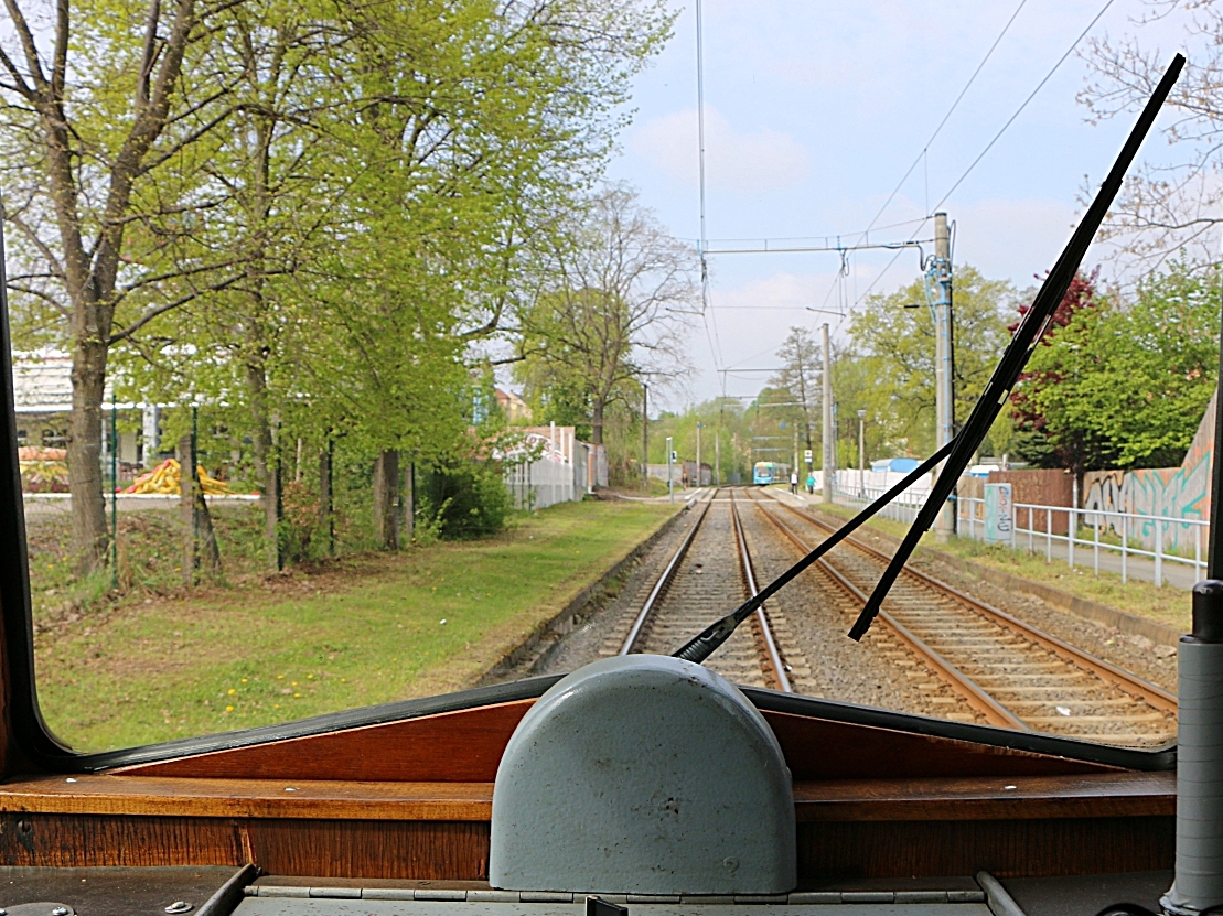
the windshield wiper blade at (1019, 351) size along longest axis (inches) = 21.5
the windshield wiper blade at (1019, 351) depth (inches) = 46.2
